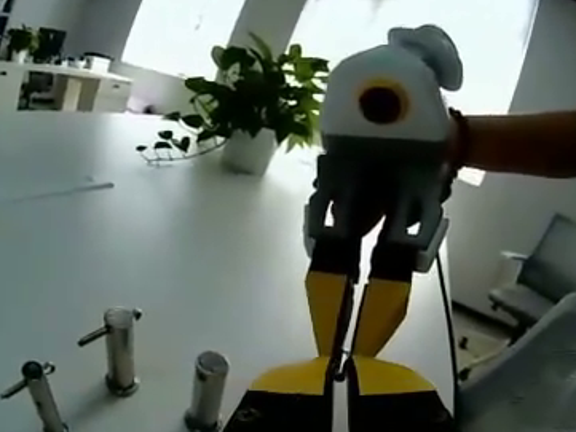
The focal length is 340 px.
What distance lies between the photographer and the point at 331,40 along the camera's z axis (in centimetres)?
257.0

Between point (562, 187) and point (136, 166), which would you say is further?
point (562, 187)

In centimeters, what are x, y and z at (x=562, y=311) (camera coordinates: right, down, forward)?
(25.6, 9.5, 23.3)

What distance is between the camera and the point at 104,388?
0.628ft

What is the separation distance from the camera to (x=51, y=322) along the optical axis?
8.70 inches

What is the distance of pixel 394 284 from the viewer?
0.484ft

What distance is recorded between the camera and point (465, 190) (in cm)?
217.4

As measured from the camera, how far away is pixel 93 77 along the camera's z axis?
2745 mm

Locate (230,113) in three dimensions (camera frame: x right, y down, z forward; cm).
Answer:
(-14.2, -24.3, 78.2)

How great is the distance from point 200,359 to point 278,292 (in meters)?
0.22

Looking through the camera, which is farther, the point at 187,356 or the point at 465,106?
the point at 465,106

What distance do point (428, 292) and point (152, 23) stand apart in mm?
4416

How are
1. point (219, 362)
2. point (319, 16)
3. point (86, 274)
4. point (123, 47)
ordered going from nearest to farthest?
point (219, 362)
point (86, 274)
point (319, 16)
point (123, 47)

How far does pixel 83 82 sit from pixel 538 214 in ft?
13.82

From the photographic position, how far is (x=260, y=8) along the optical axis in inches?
108.91

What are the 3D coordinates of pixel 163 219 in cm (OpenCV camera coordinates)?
(-18.2, 0.5, 47.1)

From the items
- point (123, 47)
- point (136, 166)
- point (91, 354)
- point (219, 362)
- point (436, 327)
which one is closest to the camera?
point (219, 362)

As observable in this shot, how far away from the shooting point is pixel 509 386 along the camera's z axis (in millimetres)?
241

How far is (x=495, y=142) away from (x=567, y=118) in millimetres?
120

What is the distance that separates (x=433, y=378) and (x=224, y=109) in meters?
0.71

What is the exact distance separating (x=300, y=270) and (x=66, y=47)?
6075 mm

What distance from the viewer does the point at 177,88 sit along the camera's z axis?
341.6cm

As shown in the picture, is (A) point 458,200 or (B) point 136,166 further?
(A) point 458,200
